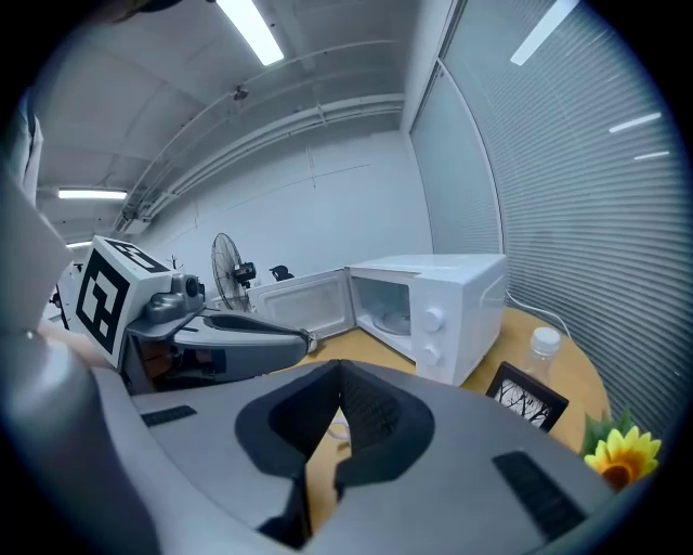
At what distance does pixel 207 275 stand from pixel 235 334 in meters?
3.451

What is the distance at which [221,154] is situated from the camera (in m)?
1.686

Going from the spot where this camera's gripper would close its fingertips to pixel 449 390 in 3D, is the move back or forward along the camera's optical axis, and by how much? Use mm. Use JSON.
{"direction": "back", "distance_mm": 46}

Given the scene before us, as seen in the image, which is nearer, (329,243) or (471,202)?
(471,202)

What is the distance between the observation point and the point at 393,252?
6.916 feet

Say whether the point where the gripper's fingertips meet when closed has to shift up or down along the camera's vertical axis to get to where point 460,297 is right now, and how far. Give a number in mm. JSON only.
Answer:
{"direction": "up", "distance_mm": 24}

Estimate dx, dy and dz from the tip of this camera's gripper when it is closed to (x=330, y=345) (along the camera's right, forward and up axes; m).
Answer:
(-0.044, 0.455, -0.189)

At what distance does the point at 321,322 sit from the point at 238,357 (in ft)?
1.694

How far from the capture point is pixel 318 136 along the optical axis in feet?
6.584

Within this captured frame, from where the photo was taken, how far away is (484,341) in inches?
11.80

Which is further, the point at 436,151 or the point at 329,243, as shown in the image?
the point at 329,243

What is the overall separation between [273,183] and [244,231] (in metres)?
0.887

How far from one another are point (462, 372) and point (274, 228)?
2.573 m

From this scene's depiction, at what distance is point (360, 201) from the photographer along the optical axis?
2.089 meters

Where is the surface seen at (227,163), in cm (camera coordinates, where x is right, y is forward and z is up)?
(-182.9, 191.3, 179.4)

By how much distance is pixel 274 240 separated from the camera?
230.2 cm

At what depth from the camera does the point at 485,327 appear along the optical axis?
28.6 centimetres

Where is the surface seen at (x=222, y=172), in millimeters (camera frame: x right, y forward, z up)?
(-2204, 2228, 1891)

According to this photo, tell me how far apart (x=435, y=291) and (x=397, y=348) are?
256 mm

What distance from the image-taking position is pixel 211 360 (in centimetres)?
8.4

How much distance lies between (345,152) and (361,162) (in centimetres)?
28.1

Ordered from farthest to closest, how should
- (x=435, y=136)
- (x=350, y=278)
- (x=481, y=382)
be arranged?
(x=435, y=136)
(x=350, y=278)
(x=481, y=382)

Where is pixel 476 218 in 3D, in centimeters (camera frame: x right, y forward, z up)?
(95.3, 95.5, 43.0)

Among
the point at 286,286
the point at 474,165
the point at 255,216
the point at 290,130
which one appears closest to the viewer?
the point at 286,286

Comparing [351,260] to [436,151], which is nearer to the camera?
[436,151]

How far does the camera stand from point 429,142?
1.286 metres

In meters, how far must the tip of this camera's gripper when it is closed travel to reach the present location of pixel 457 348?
0.237
